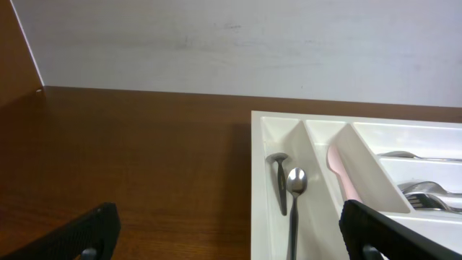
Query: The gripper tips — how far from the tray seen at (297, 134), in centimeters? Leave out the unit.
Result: 34.1
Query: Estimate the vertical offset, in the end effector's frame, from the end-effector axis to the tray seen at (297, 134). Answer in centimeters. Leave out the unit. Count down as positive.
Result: 11.7
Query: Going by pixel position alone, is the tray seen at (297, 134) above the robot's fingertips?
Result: yes
